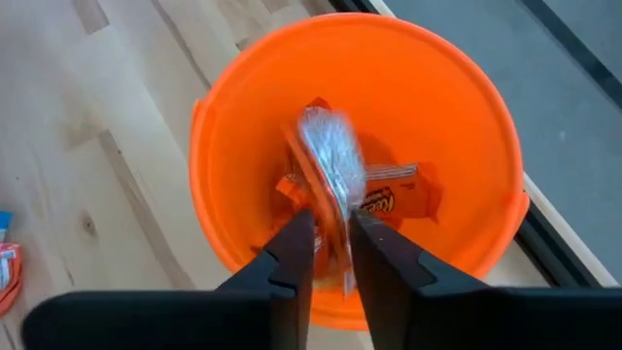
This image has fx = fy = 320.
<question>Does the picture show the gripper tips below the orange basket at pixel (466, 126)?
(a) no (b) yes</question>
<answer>b</answer>
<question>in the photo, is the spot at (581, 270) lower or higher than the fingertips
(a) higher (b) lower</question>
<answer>b</answer>
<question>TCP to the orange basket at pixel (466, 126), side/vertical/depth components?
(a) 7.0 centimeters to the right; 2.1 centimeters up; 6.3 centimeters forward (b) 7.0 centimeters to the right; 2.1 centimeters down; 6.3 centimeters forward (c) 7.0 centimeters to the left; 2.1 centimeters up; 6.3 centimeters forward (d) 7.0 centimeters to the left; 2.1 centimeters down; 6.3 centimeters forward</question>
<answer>a</answer>
